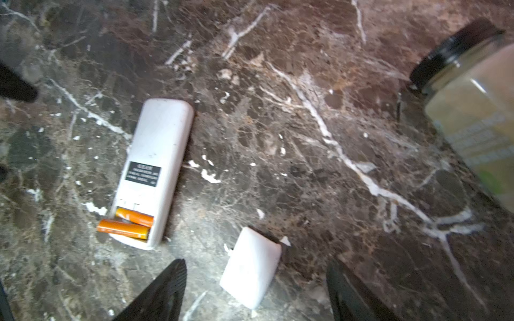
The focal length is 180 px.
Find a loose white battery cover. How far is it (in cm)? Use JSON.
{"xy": [250, 277], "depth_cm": 14.0}
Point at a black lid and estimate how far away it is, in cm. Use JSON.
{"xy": [449, 52], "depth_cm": 10.9}
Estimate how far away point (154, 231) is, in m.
0.157
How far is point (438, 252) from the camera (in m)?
0.121
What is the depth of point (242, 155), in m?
0.168
